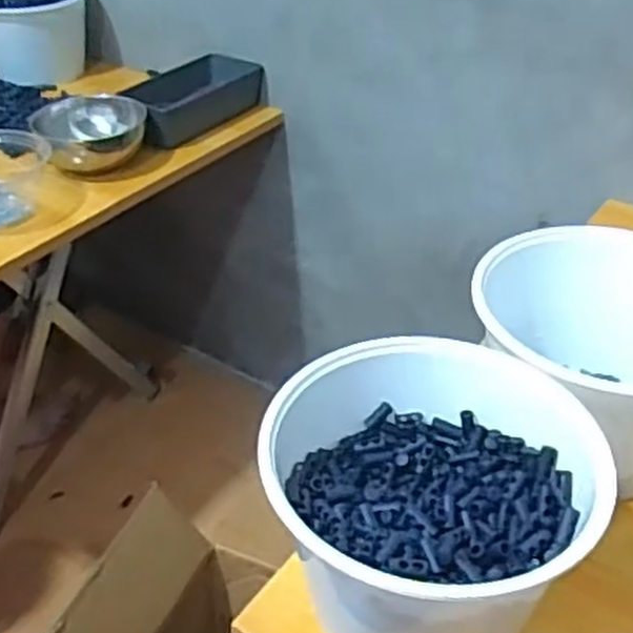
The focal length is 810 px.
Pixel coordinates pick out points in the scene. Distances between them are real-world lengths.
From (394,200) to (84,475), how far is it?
1.998 feet

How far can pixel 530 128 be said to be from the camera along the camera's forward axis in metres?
0.868

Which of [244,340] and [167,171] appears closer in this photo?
[167,171]

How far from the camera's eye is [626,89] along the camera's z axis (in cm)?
79.8

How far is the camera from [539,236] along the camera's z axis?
537 millimetres

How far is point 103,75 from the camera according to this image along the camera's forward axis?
45.53 inches

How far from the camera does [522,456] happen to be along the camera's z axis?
0.455 metres

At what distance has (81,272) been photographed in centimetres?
146.0

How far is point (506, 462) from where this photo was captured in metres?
0.457

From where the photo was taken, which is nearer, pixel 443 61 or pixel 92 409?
pixel 443 61

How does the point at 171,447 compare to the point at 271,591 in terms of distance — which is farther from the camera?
the point at 171,447

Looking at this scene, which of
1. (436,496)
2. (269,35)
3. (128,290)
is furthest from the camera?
(128,290)

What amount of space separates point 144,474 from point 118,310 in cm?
39.7

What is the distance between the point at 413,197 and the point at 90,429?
0.649m

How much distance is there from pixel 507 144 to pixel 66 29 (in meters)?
0.616

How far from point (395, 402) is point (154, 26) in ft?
2.705

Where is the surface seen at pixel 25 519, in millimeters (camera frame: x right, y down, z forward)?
(-403, 282, 1114)

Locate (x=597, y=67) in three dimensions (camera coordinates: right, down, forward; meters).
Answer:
(0.274, -0.243, 0.803)

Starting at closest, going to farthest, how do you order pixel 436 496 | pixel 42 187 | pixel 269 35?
pixel 436 496
pixel 42 187
pixel 269 35

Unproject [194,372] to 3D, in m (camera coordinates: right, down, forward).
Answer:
(-0.217, 0.099, 1.429)

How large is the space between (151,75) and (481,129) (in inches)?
19.16

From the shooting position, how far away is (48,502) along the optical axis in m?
1.142

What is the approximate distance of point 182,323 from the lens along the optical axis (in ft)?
5.017
